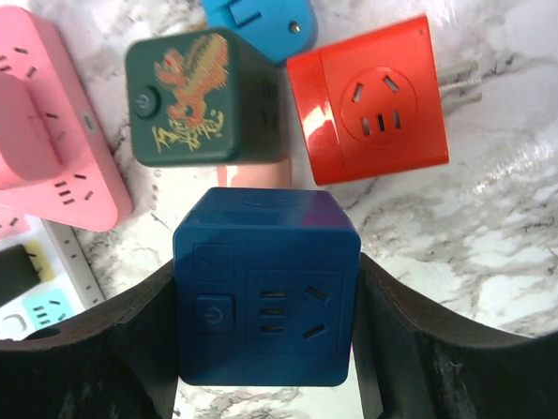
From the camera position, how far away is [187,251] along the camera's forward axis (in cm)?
11.2

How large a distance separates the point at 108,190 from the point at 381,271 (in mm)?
206

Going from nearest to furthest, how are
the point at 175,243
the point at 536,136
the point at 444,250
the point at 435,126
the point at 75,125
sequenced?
the point at 175,243 → the point at 435,126 → the point at 536,136 → the point at 444,250 → the point at 75,125

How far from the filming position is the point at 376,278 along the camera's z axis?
10.7 centimetres

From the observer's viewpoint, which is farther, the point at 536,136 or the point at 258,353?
the point at 536,136

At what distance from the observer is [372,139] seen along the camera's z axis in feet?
0.50

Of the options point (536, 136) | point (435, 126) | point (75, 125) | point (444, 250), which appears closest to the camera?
point (435, 126)

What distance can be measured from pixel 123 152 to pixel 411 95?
0.21 metres

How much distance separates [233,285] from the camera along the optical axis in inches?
4.49

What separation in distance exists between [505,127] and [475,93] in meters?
0.02

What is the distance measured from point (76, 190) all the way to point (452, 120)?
241 millimetres

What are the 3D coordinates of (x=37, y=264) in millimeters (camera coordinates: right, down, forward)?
(-190, 44, 292)

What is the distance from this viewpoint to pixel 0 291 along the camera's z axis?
0.852 feet

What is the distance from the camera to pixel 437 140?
0.479ft

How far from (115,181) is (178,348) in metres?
0.18

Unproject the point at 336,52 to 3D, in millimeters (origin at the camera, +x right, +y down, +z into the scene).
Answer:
(23, -64, 148)

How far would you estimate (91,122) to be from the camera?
25.9 centimetres

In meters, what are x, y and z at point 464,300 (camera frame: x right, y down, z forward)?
(0.115, 0.056, 0.222)

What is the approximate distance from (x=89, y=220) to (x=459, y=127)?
24.4 cm

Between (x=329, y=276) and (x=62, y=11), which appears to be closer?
(x=329, y=276)

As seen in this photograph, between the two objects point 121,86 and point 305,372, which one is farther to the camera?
point 121,86

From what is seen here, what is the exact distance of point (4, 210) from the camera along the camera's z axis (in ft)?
0.93

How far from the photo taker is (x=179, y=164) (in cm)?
16.6
